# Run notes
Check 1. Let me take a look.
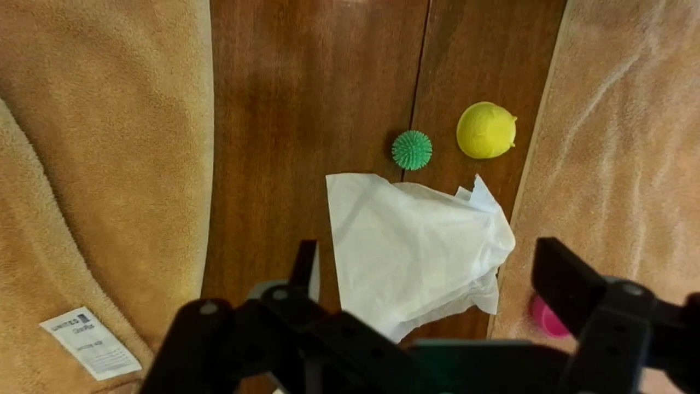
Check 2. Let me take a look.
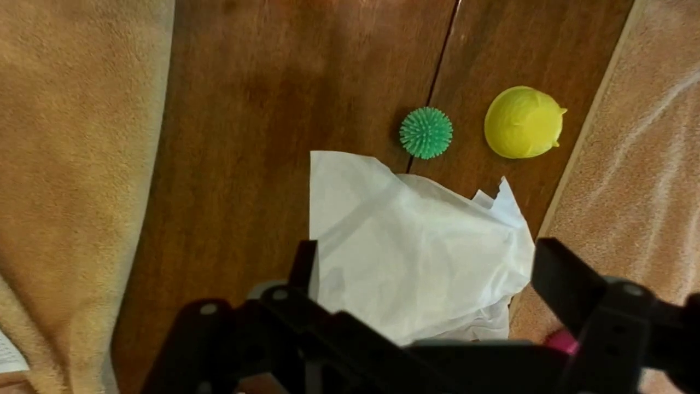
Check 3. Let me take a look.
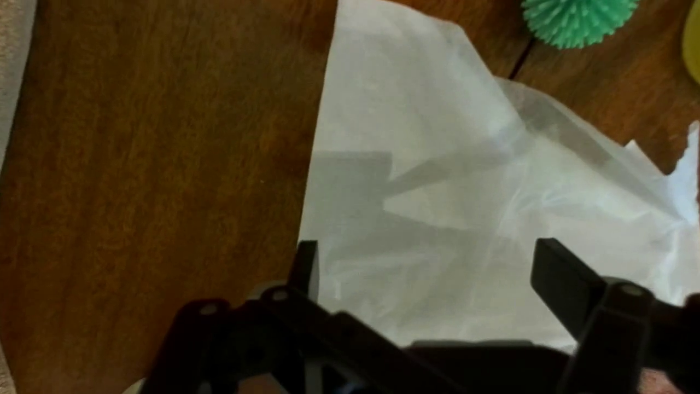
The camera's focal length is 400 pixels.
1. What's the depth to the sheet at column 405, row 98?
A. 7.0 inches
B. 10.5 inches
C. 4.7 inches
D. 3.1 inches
A. 7.0 inches
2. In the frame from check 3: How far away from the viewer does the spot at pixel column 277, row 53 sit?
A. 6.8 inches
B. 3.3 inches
A. 6.8 inches
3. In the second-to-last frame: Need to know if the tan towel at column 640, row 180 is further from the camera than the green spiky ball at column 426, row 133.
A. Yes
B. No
A. Yes
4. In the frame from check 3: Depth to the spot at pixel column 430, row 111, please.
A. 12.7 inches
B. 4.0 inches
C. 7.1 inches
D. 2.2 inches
C. 7.1 inches
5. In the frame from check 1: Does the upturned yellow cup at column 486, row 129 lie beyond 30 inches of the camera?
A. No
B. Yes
A. No
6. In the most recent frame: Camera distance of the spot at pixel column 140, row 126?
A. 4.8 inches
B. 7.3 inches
B. 7.3 inches
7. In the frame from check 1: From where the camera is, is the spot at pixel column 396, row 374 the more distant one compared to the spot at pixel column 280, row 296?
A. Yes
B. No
B. No
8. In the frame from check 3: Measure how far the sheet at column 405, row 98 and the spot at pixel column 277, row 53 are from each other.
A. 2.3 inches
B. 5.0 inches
A. 2.3 inches
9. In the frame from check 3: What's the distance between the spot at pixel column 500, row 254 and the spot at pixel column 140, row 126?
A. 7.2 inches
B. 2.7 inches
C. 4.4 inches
A. 7.2 inches
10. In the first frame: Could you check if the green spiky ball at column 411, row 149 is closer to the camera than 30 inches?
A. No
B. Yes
B. Yes
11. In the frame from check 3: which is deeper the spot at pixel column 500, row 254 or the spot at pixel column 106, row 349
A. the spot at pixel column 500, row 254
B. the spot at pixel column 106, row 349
B. the spot at pixel column 106, row 349
